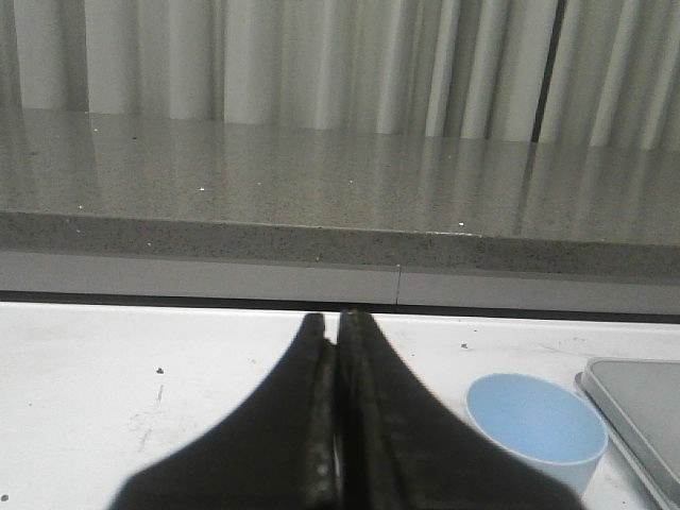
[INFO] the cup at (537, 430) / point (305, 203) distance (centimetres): 34.9
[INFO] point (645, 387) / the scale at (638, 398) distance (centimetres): 1.9
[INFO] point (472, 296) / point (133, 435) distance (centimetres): 36.0
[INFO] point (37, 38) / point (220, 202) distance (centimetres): 70.2
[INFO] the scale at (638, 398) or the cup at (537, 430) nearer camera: cup
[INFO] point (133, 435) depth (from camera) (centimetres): 36.8
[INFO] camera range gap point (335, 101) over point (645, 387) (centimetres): 68.7
